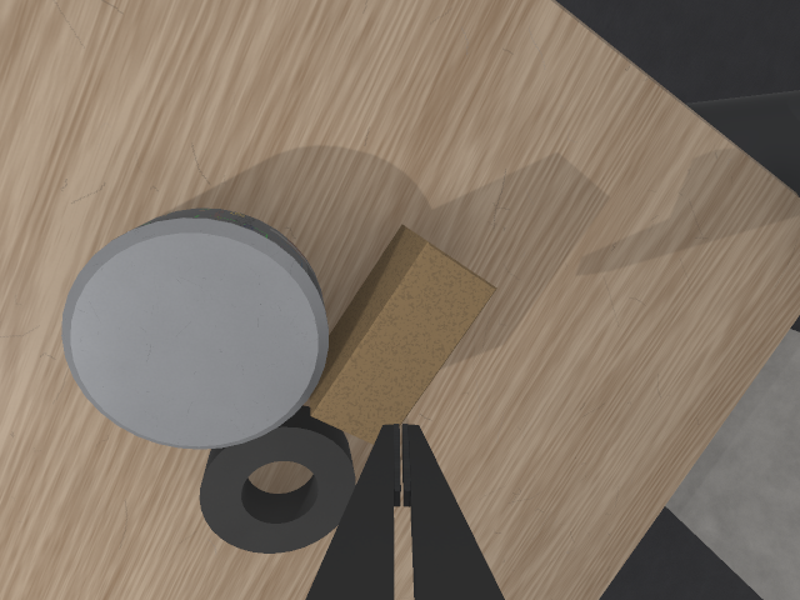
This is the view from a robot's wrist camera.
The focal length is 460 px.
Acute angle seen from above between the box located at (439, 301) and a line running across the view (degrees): 55
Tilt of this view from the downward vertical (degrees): 22
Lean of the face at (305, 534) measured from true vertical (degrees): 90
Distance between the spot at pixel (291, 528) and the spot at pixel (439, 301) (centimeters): 12
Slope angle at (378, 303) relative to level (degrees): 89
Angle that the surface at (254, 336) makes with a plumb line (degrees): 90
